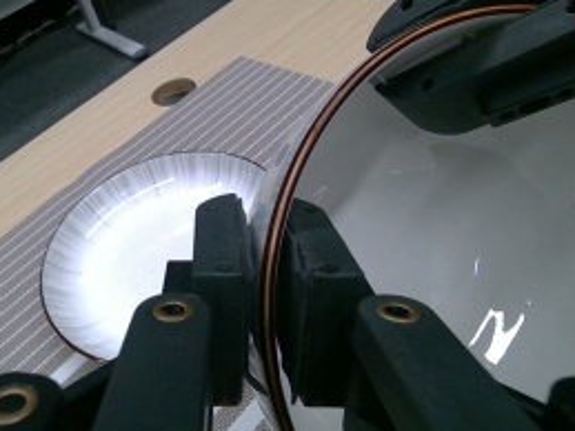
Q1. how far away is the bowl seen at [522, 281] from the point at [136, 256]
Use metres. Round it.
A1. Looks like 0.26 m.

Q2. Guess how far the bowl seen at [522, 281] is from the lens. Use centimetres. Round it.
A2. Somewhere near 16 cm.

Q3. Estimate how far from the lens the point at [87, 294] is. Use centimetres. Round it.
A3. Roughly 33 cm from the viewpoint.

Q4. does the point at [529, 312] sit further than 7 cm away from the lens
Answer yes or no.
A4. Yes

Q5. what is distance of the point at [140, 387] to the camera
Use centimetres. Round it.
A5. Close to 5 cm.

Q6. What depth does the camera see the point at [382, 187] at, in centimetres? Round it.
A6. Looks like 14 cm.

